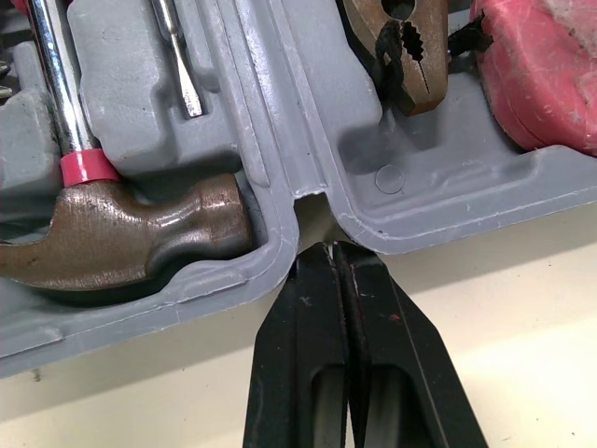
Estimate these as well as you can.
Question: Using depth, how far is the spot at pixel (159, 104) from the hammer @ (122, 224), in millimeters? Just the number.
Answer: 31

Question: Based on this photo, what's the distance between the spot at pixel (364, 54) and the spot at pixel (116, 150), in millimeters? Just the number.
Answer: 66

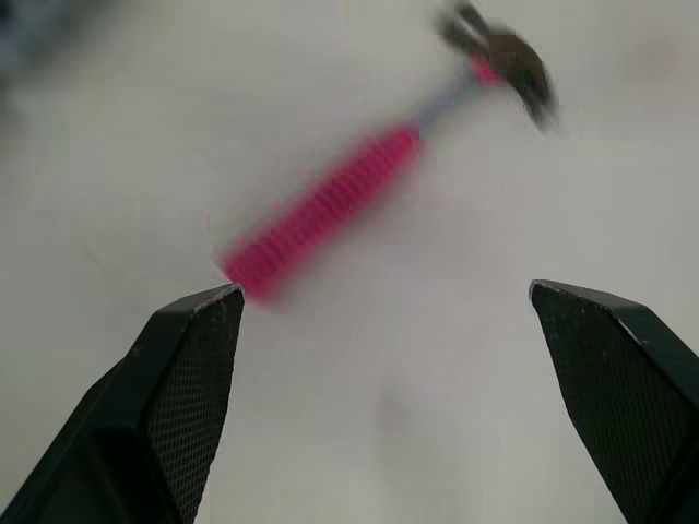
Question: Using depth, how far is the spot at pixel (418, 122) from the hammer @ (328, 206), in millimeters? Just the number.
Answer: 56

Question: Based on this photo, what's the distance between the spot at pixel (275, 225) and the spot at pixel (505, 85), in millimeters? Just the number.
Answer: 120

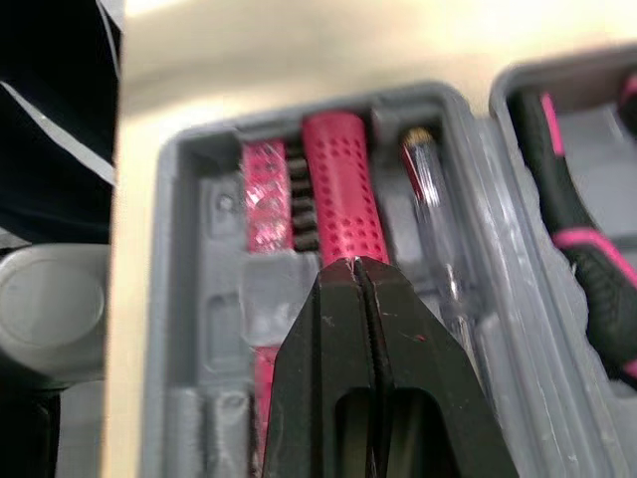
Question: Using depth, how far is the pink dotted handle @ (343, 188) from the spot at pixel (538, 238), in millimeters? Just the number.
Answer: 63

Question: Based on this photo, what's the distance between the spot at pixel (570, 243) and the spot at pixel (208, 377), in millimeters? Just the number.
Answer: 123

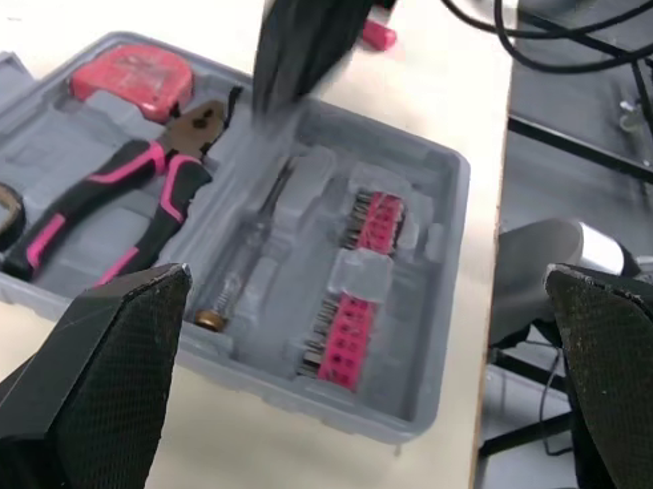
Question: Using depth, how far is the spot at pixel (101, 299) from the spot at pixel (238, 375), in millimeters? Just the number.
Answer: 131

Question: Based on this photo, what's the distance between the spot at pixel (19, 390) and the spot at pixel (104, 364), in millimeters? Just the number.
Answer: 10

